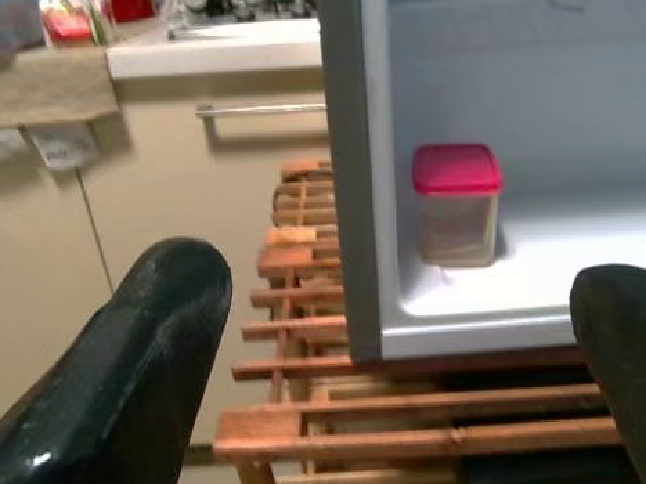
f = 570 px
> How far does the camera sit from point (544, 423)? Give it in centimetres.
32.9 cm
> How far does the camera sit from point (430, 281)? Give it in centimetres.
39.9 cm
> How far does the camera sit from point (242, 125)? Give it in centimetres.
73.0 cm
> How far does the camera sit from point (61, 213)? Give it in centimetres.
80.0 cm
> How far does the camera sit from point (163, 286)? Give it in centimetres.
8.1 cm
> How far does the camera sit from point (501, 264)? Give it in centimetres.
41.1 cm
